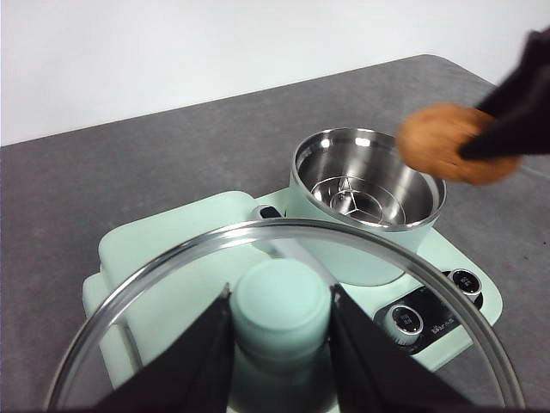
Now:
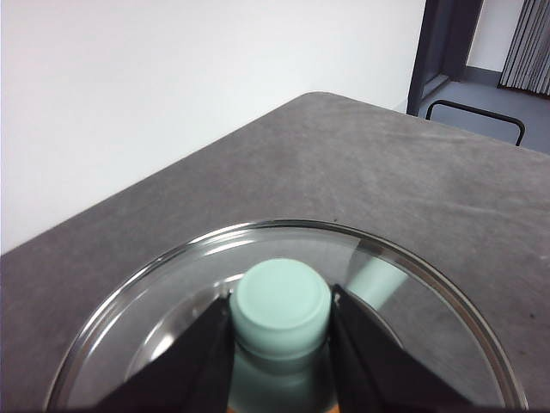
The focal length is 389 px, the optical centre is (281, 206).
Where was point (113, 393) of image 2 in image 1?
on the gripper
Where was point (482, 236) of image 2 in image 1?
[532, 189]
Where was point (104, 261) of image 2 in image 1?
[252, 127]
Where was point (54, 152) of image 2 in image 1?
[238, 46]
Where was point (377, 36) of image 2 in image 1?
[506, 20]
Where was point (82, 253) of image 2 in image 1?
[239, 119]
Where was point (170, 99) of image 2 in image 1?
[320, 28]
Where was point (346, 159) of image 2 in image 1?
hidden
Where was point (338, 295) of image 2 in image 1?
on the gripper
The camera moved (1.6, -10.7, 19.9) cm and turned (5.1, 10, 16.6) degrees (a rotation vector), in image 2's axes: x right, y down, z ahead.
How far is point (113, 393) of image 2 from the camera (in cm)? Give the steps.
Same point in image 1: it moves with the camera, so can't triangulate
Depth: about 7.2 cm
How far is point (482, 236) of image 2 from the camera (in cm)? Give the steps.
Same point in image 1: (532, 189)
Lens distortion: small
Without the rotation = (532, 189) rotated by (-5.1, -10, -16.6) degrees = (435, 168)
Parallax in y = 168 - 236 = -68 px
Pixels from centre = 168 - 206 = -38 px
Depth = (focal length * move down - pixels from centre * move ahead) / parallax = (389 * (-10.7) - (-38) * 19.9) / (-68) = (-4162.3 - (-756.2)) / (-68) = -3406.1 / (-68) = 50.1 cm
